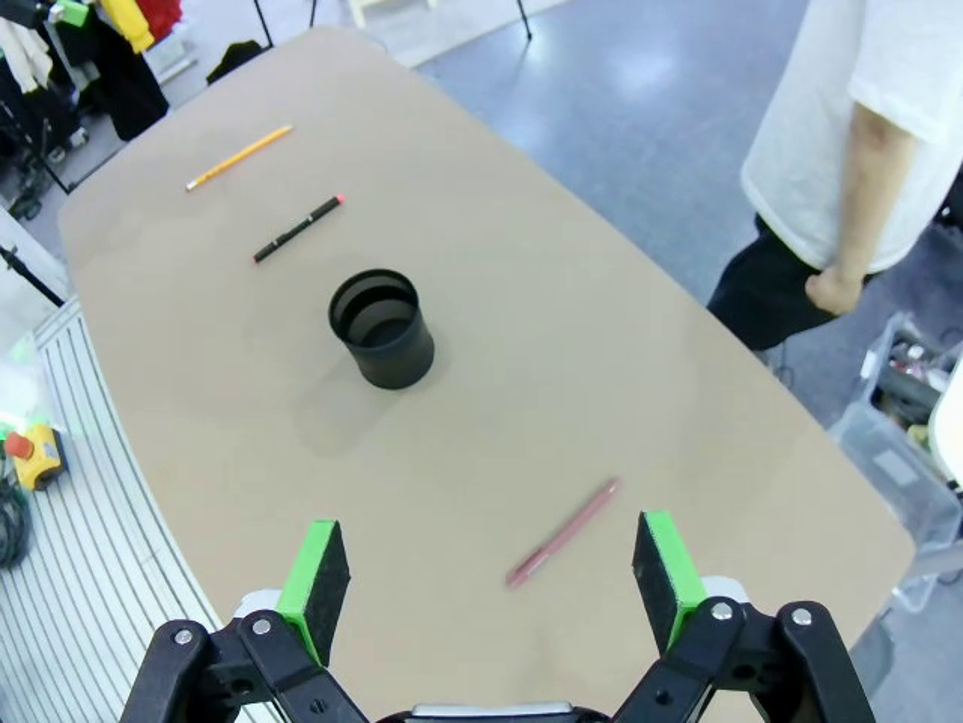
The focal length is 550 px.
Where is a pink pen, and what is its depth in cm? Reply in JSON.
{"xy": [519, 576], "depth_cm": 46.7}
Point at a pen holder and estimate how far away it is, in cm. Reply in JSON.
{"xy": [372, 312], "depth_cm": 53.5}
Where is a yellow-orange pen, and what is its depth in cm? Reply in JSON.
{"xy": [286, 128], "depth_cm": 71.2}
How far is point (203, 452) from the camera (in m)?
0.537
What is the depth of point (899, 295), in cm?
154.7
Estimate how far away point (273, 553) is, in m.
0.493
